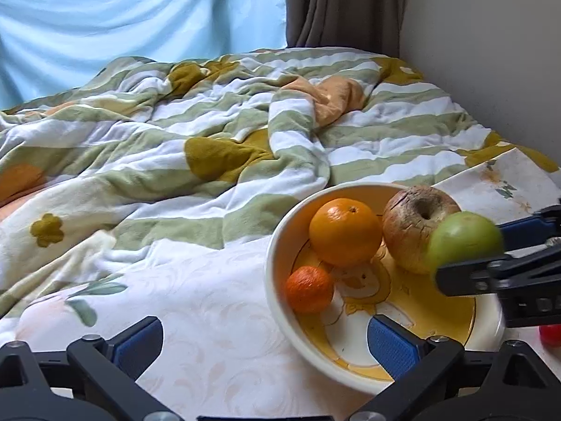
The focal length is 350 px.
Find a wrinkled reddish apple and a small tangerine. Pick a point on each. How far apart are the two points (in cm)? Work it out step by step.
Wrinkled reddish apple: at (410, 228), depth ≈ 24.4 cm
Small tangerine: at (308, 289), depth ≈ 24.4 cm
Gap across the image ≈ 8.9 cm
Depth gap = 24.4 - 24.4 = 0.0 cm
Distance = √(gap across the image² + depth gap²) = √(8.9² + 0.0²) = 8.9 cm
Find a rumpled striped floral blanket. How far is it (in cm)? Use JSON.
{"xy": [148, 148], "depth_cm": 67.2}
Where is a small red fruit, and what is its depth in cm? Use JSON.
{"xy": [556, 333], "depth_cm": 21.6}
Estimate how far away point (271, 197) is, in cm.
51.9
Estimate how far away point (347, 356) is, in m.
0.237
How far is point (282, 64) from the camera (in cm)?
100.6
